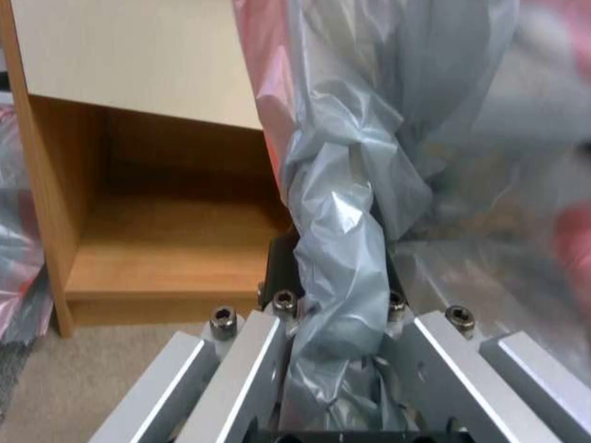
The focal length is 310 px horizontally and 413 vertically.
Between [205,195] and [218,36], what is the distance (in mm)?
335

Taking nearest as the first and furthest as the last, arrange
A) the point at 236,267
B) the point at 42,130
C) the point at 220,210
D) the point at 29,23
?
the point at 29,23 < the point at 42,130 < the point at 236,267 < the point at 220,210

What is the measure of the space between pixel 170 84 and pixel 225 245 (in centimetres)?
25.8

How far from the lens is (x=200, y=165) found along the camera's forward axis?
67.9cm

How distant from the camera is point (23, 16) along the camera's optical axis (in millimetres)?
270

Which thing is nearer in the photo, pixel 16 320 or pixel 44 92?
pixel 44 92

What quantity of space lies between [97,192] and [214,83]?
1.072 feet

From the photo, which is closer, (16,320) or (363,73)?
(363,73)

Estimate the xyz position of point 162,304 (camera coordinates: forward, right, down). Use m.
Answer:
(0.461, -0.203, 0.095)

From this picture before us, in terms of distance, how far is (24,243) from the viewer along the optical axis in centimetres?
36.6

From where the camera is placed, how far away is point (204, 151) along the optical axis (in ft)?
2.20

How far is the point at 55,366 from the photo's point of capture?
0.40 meters

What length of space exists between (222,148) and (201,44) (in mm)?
365

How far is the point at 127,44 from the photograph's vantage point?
0.30 metres

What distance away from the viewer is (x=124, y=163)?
24.51 inches

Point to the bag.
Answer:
[337, 243]

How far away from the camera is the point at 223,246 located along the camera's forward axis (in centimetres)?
54.1

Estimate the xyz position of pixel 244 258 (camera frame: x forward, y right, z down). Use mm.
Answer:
(534, -90, 48)
